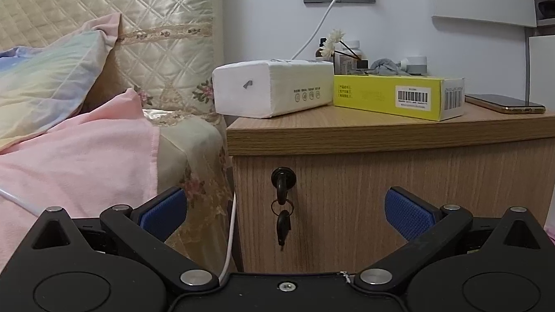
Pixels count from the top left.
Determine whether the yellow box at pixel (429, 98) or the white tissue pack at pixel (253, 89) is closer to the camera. the yellow box
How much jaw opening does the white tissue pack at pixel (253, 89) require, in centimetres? about 5.7 cm
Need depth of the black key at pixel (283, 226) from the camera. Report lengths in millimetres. about 259 mm
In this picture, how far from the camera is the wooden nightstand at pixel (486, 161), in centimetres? about 27.7 cm
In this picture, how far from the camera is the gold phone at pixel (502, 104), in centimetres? about 30.6 cm
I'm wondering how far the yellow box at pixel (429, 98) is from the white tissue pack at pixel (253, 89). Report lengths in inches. about 6.9 in
